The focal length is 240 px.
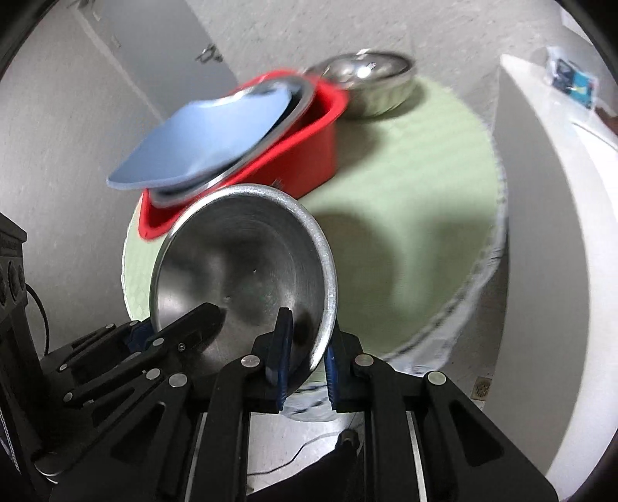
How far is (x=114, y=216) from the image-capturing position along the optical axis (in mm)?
1283

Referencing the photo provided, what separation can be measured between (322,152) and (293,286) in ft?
0.396

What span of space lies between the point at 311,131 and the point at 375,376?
0.153 m

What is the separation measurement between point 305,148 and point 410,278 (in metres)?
0.127

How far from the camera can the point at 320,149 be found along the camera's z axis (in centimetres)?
18.8

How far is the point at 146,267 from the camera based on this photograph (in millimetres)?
281

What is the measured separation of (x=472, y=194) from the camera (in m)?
0.170

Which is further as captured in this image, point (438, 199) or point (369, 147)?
point (369, 147)

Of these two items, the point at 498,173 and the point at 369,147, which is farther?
the point at 369,147

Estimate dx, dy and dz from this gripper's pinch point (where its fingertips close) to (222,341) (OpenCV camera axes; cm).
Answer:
(-5.5, 2.1, 1.2)

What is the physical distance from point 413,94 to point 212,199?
1.065ft

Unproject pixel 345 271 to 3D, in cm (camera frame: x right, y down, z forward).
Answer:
(3.1, 1.4, 18.2)

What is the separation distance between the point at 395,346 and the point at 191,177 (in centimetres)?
18.9

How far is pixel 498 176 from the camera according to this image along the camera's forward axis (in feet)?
0.544

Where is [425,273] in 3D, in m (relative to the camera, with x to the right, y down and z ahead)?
(0.088, 0.015, 0.158)

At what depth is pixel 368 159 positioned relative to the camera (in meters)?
0.229

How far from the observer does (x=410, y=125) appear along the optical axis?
0.235 meters

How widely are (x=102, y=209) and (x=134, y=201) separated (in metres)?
0.273

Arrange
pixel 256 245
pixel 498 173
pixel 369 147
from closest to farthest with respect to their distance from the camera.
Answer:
pixel 256 245 → pixel 498 173 → pixel 369 147

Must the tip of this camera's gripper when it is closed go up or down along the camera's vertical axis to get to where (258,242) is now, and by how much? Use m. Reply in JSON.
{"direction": "up", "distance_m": 0.043}

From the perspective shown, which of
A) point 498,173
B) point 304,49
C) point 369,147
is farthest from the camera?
point 304,49

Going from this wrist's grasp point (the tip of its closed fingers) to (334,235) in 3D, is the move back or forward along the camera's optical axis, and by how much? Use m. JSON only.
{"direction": "forward", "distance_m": 0.071}

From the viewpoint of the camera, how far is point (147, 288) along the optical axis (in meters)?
0.260

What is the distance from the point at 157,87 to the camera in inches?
42.65

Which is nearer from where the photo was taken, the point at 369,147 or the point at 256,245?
the point at 256,245

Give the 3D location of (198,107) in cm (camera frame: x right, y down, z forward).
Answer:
(-14.3, -19.6, 25.4)

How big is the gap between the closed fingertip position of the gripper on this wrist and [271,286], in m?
0.033
